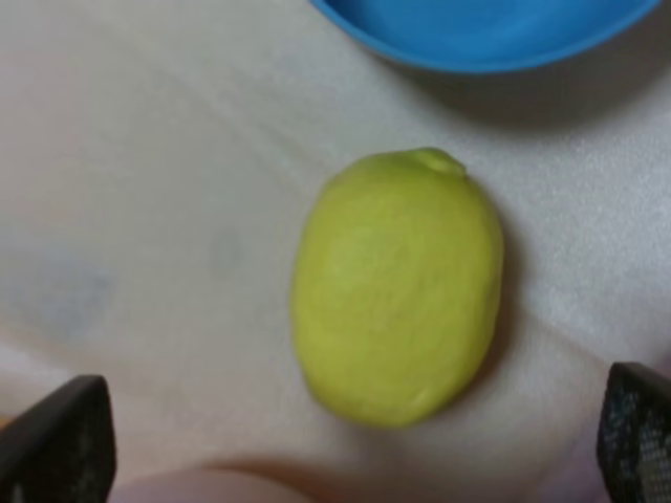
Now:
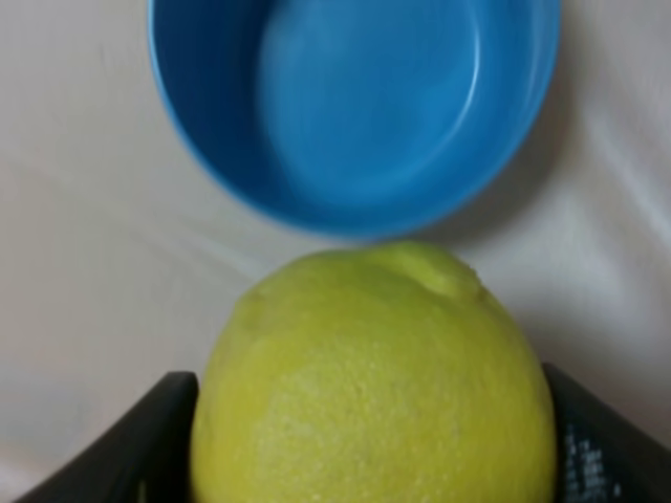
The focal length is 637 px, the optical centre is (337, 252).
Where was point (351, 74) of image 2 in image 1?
out of view
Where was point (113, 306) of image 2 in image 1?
[139, 175]
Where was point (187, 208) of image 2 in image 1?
[234, 59]
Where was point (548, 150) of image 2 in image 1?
out of view
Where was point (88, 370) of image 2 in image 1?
[106, 249]
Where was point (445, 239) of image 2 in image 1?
[544, 118]
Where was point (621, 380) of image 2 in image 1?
out of view
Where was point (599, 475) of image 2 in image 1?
on the gripper
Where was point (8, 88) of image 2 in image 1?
out of view
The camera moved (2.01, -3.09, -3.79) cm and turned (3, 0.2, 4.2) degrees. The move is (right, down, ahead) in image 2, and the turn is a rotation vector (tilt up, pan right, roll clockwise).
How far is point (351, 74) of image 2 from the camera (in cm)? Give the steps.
Same point in image 1: out of view, so can't triangulate
Estimated depth ≈ 22.8 cm
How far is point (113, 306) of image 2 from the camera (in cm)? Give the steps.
Same point in image 1: (139, 175)
Lens distortion: small
Corrected for the turn = (139, 175) rotated by (-3, -0.2, -4.2) degrees = (134, 223)
Shift in y = 223 − 306 = -83 px
Pixels from centre = 223 − 252 = -29 px
Depth = (focal length × move down − pixels from centre × move ahead) / shift = (637 × (-3.09) − (-29) × (-3.79)) / (-83) = (-1968.33 − 109.91) / (-83) = -2078.24 / (-83) = 25.0 cm
